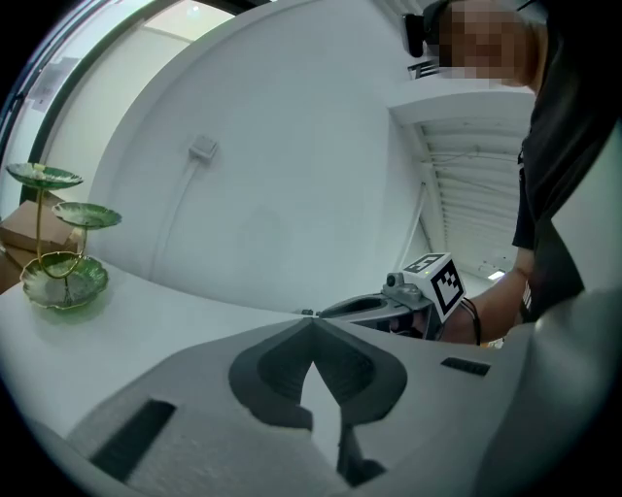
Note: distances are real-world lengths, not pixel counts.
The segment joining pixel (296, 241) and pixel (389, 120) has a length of 50.1 in.
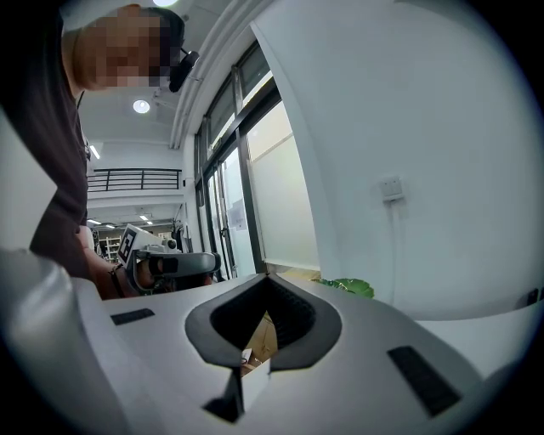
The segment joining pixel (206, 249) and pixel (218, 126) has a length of 125.5 in.
